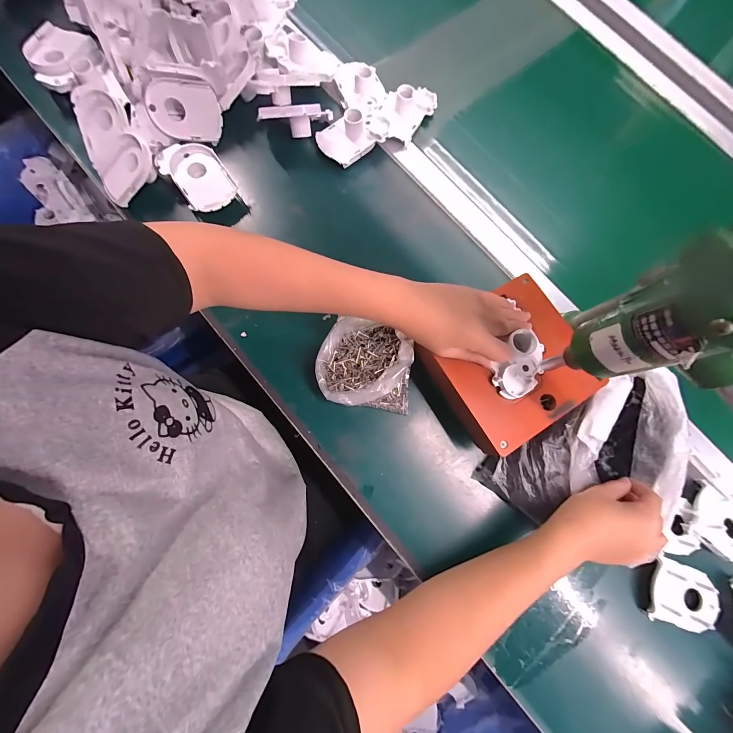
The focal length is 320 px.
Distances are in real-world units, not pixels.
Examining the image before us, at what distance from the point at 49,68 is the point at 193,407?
513 mm

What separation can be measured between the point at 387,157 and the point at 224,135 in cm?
23.7

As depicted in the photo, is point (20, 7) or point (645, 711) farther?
point (20, 7)

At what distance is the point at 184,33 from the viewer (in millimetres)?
403

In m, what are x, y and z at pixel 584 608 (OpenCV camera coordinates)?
(0.244, 0.271, 0.353)

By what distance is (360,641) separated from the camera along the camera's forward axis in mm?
288

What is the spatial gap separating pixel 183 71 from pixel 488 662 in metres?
0.78

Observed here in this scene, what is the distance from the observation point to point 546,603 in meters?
0.35

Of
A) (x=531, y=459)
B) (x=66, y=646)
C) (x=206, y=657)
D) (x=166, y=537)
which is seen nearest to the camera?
(x=66, y=646)

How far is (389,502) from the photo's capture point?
37.0 cm

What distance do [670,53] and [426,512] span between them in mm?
823

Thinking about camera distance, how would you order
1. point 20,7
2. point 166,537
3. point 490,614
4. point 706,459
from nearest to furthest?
1. point 166,537
2. point 490,614
3. point 706,459
4. point 20,7

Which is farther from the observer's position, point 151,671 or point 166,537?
point 166,537

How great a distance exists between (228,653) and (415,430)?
0.853 ft

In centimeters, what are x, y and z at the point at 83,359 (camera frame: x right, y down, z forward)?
(-19.5, -0.5, 21.7)

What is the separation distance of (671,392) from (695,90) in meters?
0.54

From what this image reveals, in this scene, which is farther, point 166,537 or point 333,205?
point 333,205

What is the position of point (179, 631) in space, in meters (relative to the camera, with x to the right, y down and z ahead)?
(-0.111, 0.157, 0.187)

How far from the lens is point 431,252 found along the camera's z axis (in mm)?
449

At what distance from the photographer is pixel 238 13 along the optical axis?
404 millimetres

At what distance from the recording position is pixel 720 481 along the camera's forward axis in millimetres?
391

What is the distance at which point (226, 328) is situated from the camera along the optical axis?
39.7cm

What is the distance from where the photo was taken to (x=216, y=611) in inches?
8.25
